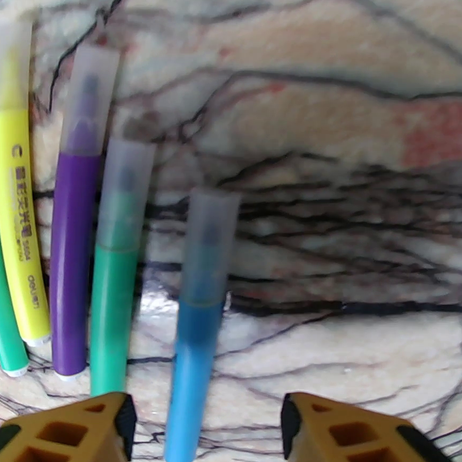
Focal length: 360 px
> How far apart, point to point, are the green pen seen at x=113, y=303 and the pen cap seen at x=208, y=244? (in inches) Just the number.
1.6
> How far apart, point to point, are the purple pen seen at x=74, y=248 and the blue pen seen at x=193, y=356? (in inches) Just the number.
2.2
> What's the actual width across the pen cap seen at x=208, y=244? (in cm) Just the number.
1.5
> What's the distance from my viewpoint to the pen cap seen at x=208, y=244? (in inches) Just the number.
4.4
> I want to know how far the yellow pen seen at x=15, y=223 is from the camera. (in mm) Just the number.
121
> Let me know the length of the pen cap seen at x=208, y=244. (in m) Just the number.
0.038
